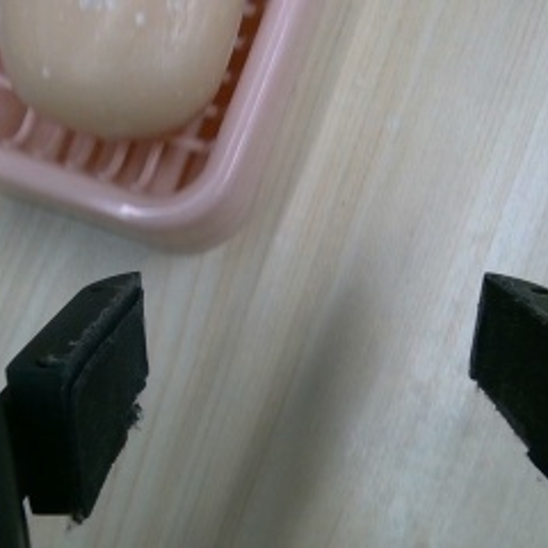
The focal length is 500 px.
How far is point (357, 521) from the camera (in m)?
0.138
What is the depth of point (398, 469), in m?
0.139
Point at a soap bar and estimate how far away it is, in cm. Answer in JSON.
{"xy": [115, 62], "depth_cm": 10.4}
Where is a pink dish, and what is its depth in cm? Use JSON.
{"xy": [133, 192], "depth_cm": 11.4}
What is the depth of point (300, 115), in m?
0.145
